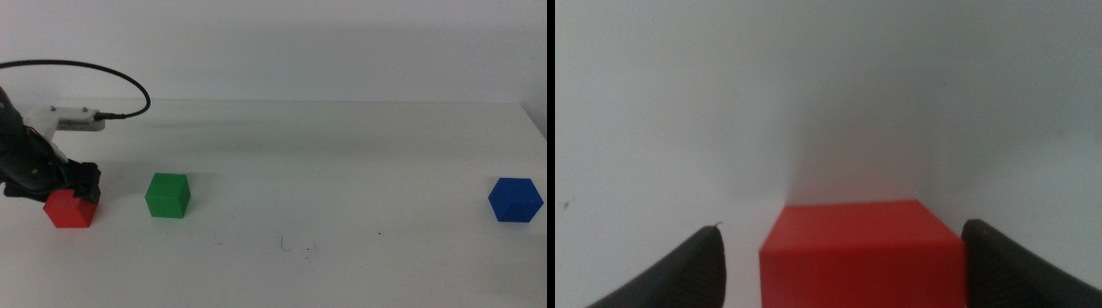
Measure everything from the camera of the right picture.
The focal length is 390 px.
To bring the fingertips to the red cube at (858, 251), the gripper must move 0.4 cm right, 0.9 cm up and 1.2 cm back.
